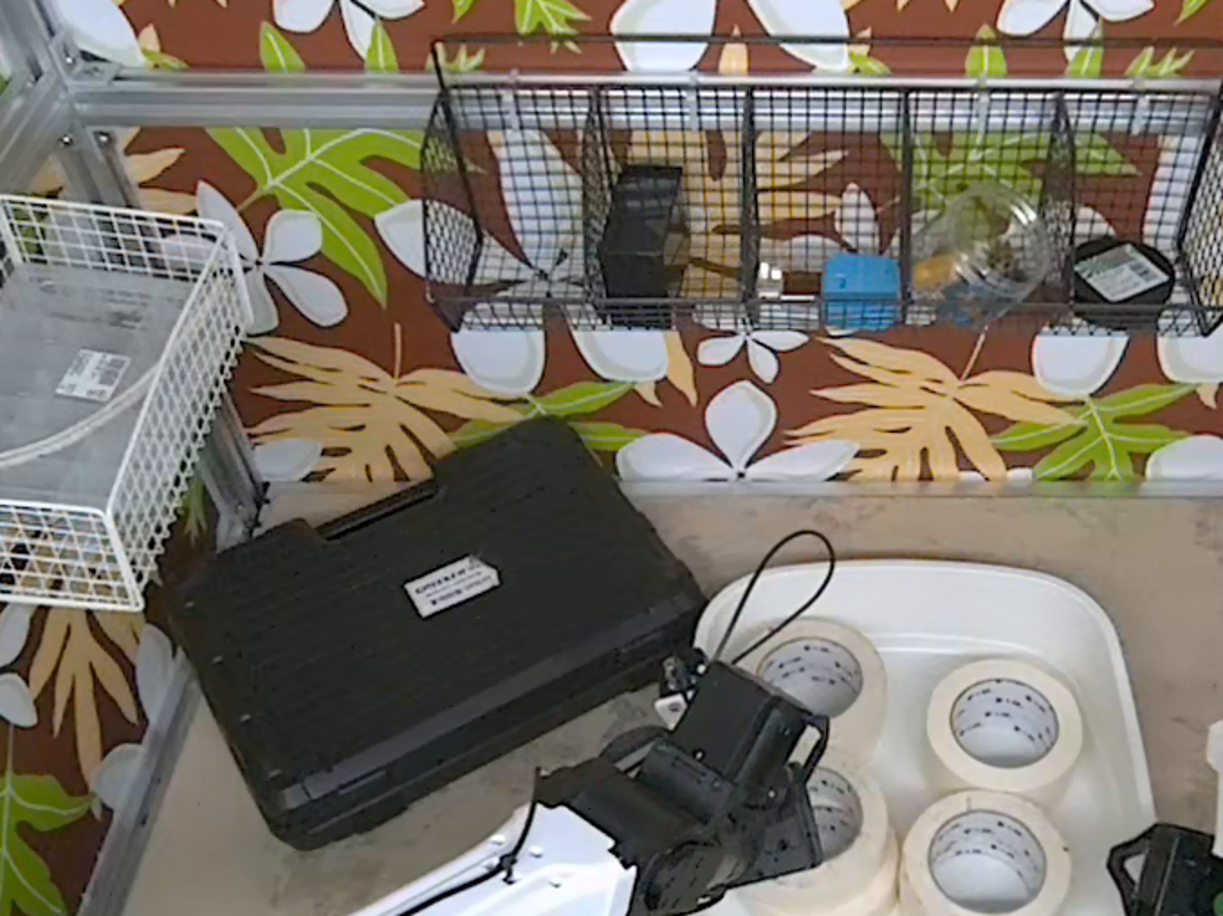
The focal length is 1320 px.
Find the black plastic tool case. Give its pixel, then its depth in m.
(401, 639), 1.051 m
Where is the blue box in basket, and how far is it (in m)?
(863, 289), 0.969 m
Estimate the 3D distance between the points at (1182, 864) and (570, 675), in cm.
49.2
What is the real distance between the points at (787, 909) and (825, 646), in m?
0.216
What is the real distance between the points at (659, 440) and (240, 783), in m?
0.479
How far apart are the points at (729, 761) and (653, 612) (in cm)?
39.7
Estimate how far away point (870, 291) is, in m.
0.968
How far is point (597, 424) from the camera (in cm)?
122.9
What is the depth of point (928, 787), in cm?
101.9
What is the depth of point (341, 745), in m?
0.979
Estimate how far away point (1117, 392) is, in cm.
119.5
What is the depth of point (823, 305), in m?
0.959
